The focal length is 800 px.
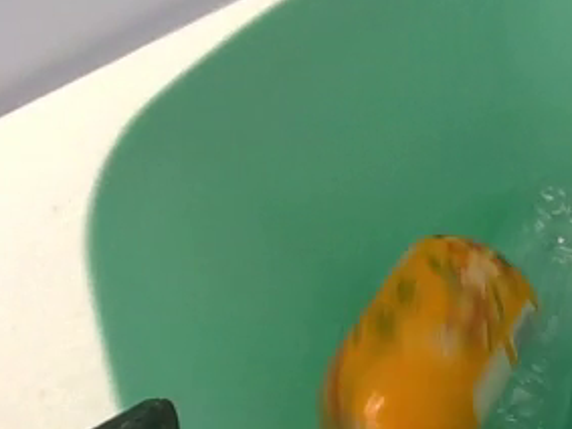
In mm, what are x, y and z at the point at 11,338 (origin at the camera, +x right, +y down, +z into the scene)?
(-184, 86, 563)

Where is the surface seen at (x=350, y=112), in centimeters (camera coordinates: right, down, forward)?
(2.6, -3.9, 31.5)

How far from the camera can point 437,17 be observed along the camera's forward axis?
289 millimetres

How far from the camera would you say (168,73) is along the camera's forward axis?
0.60m

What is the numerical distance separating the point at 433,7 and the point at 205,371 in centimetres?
15.0

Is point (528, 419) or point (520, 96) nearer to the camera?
point (520, 96)

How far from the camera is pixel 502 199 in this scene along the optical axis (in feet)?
1.34

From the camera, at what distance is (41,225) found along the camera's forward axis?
59.0 centimetres

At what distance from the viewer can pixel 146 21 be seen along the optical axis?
24.42 inches

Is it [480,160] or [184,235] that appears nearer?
[184,235]

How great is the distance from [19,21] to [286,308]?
336 mm

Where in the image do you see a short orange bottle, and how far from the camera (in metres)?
(419, 355), 0.301 metres

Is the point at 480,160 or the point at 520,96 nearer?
the point at 520,96

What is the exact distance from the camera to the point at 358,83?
0.999ft

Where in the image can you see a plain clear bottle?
[548,369]

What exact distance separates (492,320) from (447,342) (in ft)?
0.07

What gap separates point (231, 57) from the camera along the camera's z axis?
0.27 metres

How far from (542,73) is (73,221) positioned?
0.37 metres

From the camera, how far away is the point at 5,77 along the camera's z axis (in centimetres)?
62.5
